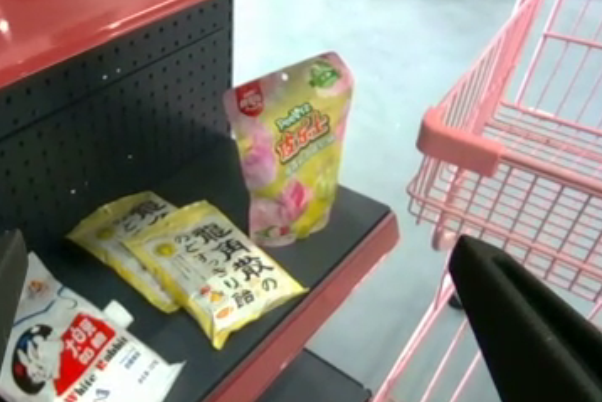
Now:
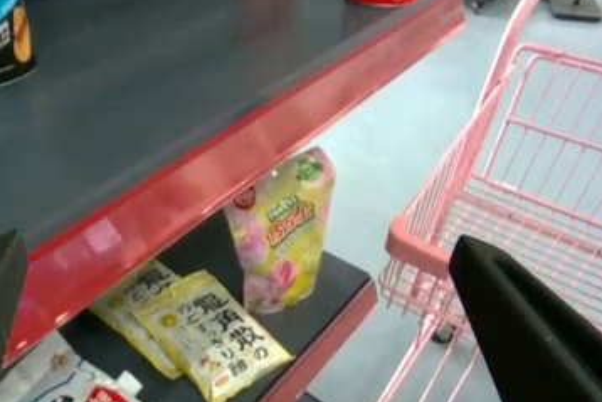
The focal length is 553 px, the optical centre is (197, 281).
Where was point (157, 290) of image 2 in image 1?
[151, 220]
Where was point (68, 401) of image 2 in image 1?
[45, 330]
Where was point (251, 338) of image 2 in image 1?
[258, 269]
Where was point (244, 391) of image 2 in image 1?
[251, 324]
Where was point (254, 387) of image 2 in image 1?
[262, 321]
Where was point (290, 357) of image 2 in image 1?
[302, 290]
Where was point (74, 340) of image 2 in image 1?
[56, 269]
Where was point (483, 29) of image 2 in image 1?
[494, 1]
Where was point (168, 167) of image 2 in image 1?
out of view
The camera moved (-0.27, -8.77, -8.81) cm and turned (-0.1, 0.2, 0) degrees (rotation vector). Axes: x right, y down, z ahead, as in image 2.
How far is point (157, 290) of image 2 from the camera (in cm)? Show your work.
In image 1: (151, 220)
Lens distortion: small
Without the rotation = (151, 220) rotated by (0.1, -0.2, 0) degrees = (149, 219)
Disparity in y = 219 - 290 = -71 px
Pixels from centre = 219 - 281 = -62 px
Depth = (focal length · move down - pixels from centre · move ahead) / disparity = (553 · (-8.77) - (-62) · (-8.81)) / (-71) = (-4849.81 - 546.22) / (-71) = -5396.03 / (-71) = 76.0 cm
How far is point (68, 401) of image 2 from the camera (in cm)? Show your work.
In image 1: (45, 330)
Lens distortion: small
Without the rotation = (45, 330) rotated by (0.1, -0.2, 0) degrees = (43, 329)
Disparity in y = 329 - 401 = -72 px
Pixels from centre = 329 - 281 = 48 px
Depth = (focal length · move down - pixels from centre · move ahead) / disparity = (553 · (-8.77) - 48 · (-8.81)) / (-72) = (-4849.81 - (-422.88)) / (-72) = -4426.93 / (-72) = 61.5 cm
